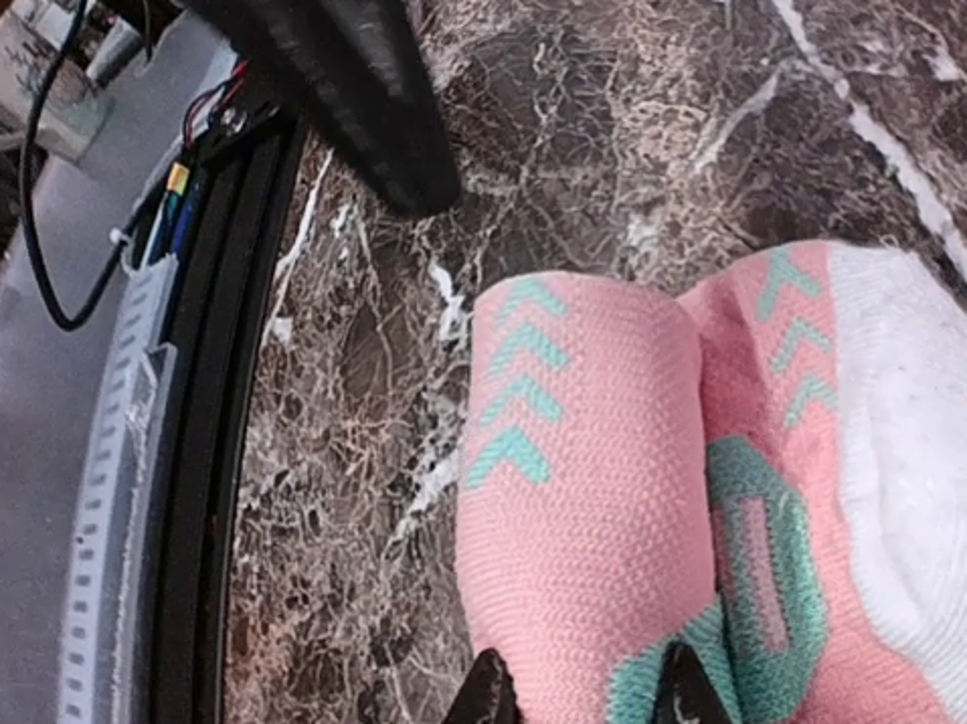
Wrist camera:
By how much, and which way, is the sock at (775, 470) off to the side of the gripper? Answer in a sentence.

The lateral move that lines the hand up with the sock at (775, 470) is 29 mm to the right.

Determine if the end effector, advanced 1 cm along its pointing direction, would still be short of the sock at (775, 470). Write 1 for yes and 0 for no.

1

